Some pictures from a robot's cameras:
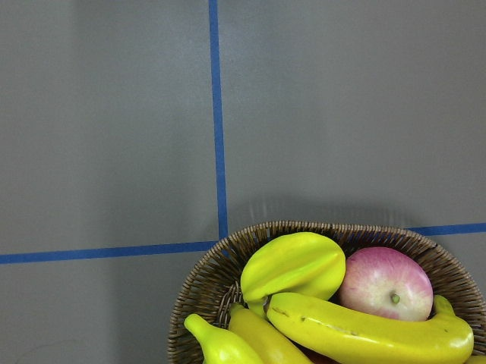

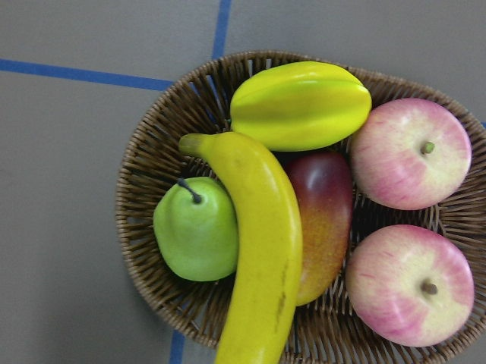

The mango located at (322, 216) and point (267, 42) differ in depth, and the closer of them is the mango located at (322, 216).
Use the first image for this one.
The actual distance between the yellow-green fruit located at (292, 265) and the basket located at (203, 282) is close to nine centimetres.
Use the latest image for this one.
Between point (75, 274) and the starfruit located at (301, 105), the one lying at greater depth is point (75, 274).
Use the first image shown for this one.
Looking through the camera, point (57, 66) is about forty centimetres away.
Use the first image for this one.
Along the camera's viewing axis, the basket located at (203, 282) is thirty-five centimetres out.
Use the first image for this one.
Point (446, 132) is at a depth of forty-one centimetres.
